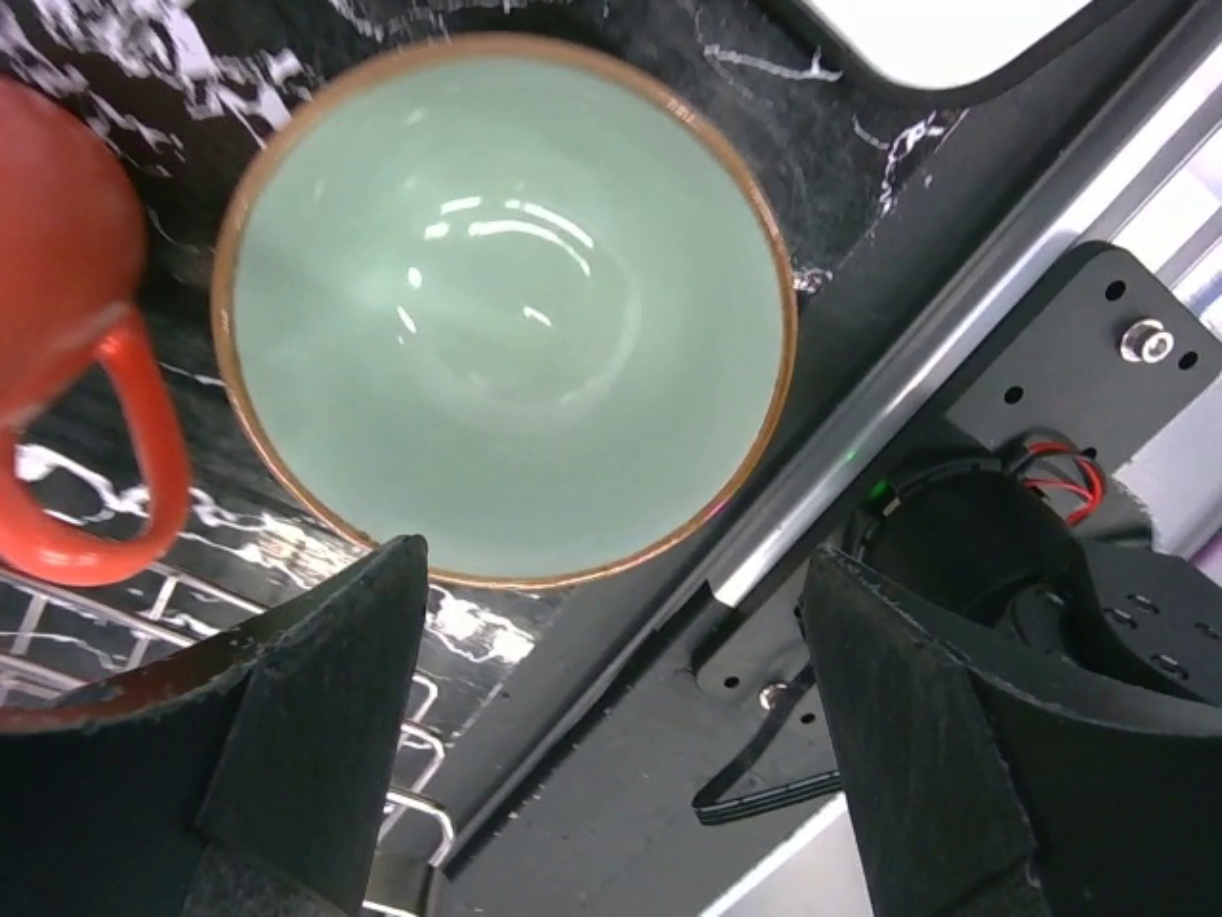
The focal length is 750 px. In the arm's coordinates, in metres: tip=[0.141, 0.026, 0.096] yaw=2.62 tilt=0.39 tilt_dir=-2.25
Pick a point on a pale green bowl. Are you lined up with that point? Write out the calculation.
Pale green bowl: pixel (506, 306)
Going straight down, the gripper lands at: (598, 443)
Error right in the picture ≈ -0.023 m
Error up in the picture ≈ 0.030 m
Picture right, in the arm's axes = (cos(yaw), sin(yaw)) = (cos(2.62), sin(2.62)) = (-0.867, 0.498)
Picture up, in the arm's axes = (-sin(yaw), cos(yaw)) = (-0.498, -0.867)
Move = error right * picture right + error up * picture up = -0.023 * (-0.867, 0.498) + 0.030 * (-0.498, -0.867) = (0.005, -0.037) m
New position = tip + move = (0.141, 0.026) + (0.005, -0.037) = (0.146, -0.011) m
Distance to move = sqrt(0.005^2 + (-0.037)^2) = 0.037 m
Lined up (within 0.02 m)? 0.037 >= 0.02, so no
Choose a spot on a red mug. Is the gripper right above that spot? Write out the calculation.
Red mug: pixel (58, 249)
Going straight down, the gripper lands at: (598, 443)
Error right in the picture ≈ -0.112 m
Error up in the picture ≈ 0.056 m
Picture right, in the arm's axes = (cos(yaw), sin(yaw)) = (cos(2.62), sin(2.62)) = (-0.867, 0.498)
Picture up, in the arm's axes = (-sin(yaw), cos(yaw)) = (-0.498, -0.867)
Move = error right * picture right + error up * picture up = -0.112 * (-0.867, 0.498) + 0.056 * (-0.498, -0.867) = (0.069, -0.104) m
New position = tip + move = (0.141, 0.026) + (0.069, -0.104) = (0.210, -0.078) m
Distance to move = sqrt(0.069^2 + (-0.104)^2) = 0.125 m
Lined up (within 0.02 m)? 0.125 >= 0.02, so no
